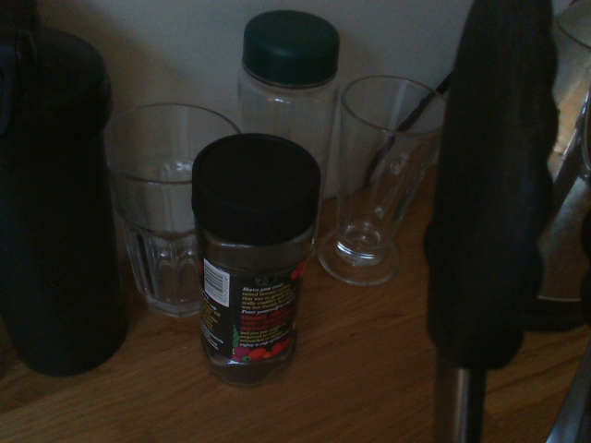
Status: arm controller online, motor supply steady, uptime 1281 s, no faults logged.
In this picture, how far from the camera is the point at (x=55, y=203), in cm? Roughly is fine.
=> 28
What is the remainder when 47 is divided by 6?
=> The remainder is 5, because 6 times 7 is 42 and 47 minus 42 is 5.
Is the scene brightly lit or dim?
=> Dim
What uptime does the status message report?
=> 1281 s
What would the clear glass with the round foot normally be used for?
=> Drinking from
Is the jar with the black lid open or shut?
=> Shut
